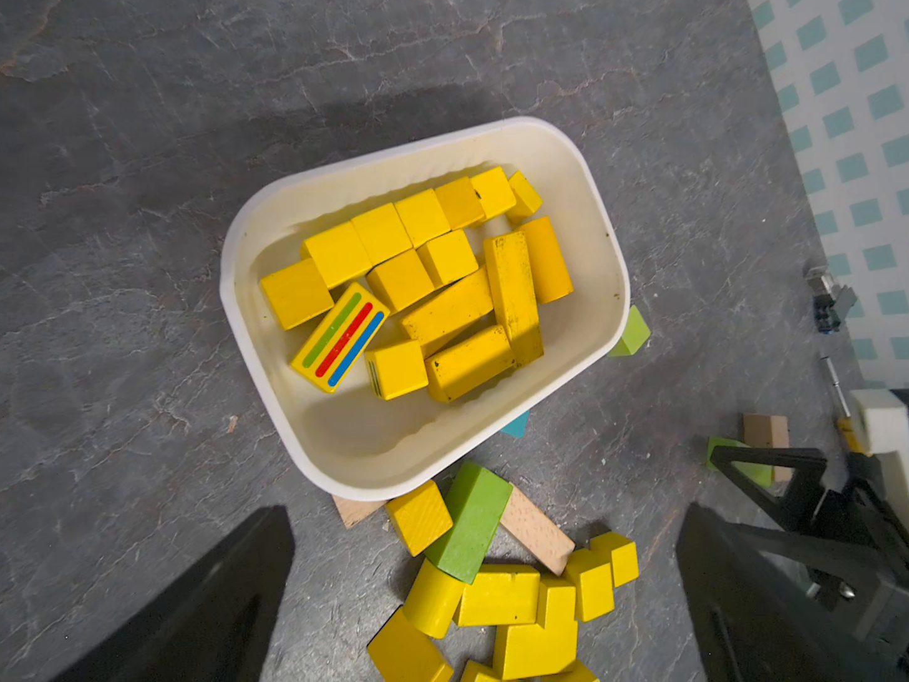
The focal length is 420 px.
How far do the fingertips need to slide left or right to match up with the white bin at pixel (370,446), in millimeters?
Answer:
It comes to 70 mm to the left.
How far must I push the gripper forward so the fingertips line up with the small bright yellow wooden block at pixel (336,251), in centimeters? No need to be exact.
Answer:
Around 17 cm forward.
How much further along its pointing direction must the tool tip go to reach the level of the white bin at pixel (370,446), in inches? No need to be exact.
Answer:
5 in ahead.
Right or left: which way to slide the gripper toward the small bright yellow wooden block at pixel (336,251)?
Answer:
Looks like left.
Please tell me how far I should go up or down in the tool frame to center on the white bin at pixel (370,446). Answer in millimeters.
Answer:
The gripper should go 109 mm down.
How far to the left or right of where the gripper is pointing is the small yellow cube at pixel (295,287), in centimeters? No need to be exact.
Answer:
Best guess: 10 cm to the left.
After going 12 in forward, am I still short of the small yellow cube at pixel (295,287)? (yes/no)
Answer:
no
